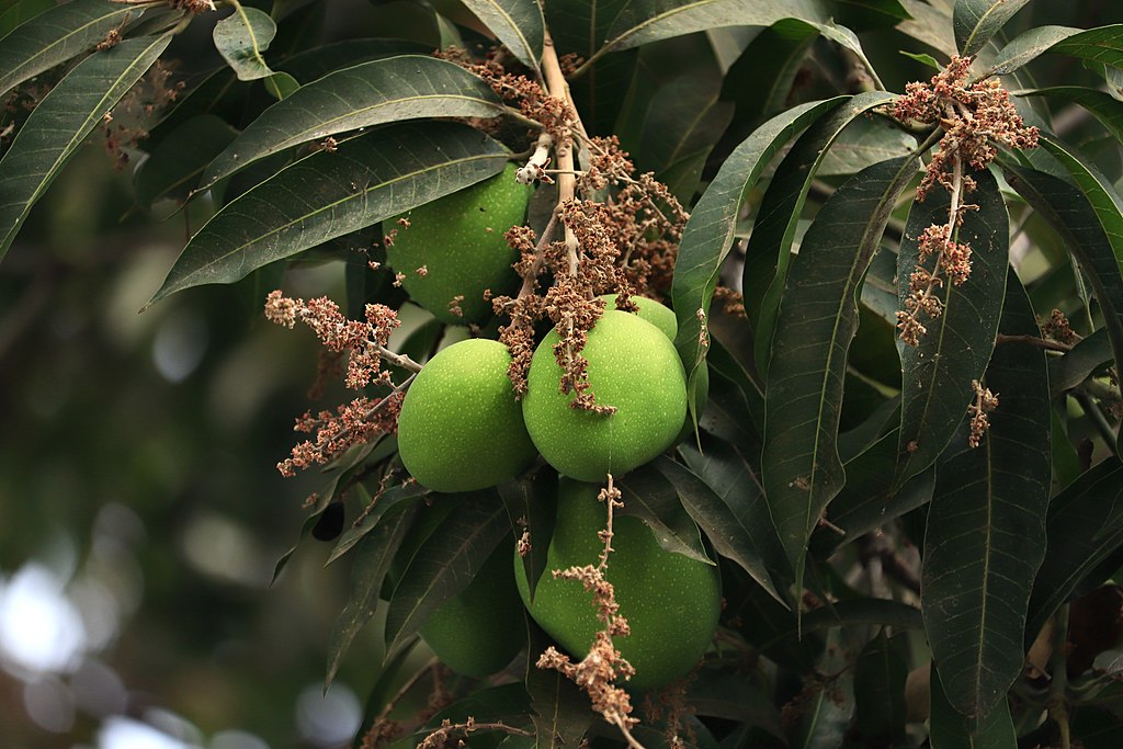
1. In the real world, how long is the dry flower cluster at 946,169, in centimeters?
12.2 cm
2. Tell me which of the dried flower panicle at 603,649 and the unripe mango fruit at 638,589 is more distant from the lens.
The unripe mango fruit
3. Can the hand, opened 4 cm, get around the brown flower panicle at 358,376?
No
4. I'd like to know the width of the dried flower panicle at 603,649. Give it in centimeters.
3.5 cm
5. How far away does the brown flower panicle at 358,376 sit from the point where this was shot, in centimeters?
77.8 cm
